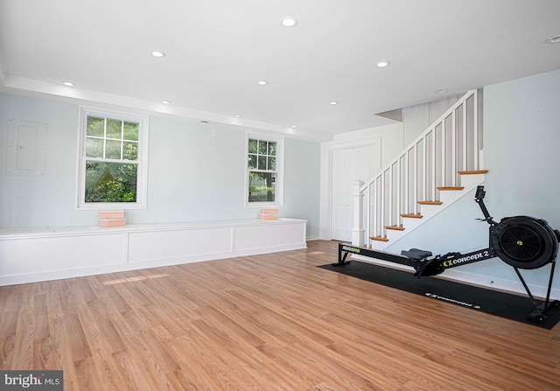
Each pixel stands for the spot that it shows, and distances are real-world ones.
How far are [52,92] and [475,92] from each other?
18.9 ft

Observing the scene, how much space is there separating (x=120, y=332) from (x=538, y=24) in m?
4.37

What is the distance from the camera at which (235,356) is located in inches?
84.5

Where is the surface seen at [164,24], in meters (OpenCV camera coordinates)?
(-1.02, -1.51, 2.69)

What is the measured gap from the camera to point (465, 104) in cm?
410

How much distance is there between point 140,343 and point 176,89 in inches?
133

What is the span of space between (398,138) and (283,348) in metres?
5.10

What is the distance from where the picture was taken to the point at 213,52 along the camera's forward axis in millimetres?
3230

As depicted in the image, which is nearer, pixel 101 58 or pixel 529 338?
pixel 529 338

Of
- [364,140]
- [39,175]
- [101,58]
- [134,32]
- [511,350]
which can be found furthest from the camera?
[364,140]

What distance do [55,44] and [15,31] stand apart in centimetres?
31

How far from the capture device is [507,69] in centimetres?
352

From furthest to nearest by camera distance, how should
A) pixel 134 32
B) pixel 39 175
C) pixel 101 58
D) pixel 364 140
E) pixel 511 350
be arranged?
pixel 364 140, pixel 39 175, pixel 101 58, pixel 134 32, pixel 511 350

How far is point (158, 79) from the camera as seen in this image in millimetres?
3959

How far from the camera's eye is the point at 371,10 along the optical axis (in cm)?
244

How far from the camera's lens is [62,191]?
4.53 metres

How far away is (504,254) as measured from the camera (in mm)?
3158

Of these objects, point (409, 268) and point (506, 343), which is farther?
point (409, 268)

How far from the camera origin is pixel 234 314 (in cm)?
291

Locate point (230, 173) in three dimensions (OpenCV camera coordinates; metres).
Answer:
(-1.01, -0.45, 6.23)

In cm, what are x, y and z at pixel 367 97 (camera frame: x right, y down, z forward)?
(132, -149, 462)

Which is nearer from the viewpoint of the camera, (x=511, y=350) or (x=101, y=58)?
(x=511, y=350)

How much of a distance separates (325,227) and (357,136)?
2.39m
